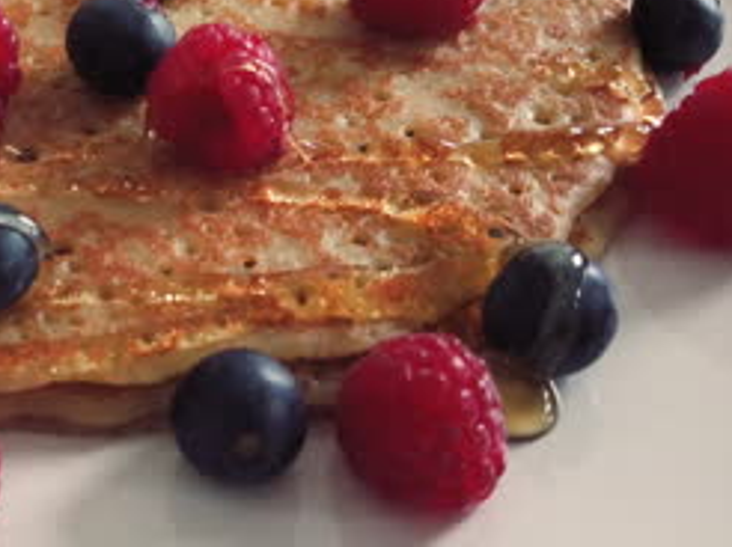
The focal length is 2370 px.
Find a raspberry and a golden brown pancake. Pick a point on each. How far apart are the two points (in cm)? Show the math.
Raspberry: at (424, 423), depth ≈ 26.3 cm
Golden brown pancake: at (78, 153), depth ≈ 31.0 cm
Difference across the image ≈ 4.9 cm
Depth difference = 31.0 - 26.3 = 4.7 cm
Distance = √(difference across the image² + depth difference²) = √(4.9² + 4.7²) = 6.8 cm
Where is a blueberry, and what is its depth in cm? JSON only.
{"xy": [239, 417], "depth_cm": 26.6}
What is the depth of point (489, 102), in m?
0.319
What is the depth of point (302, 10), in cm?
33.7
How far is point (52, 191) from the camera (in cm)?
30.5
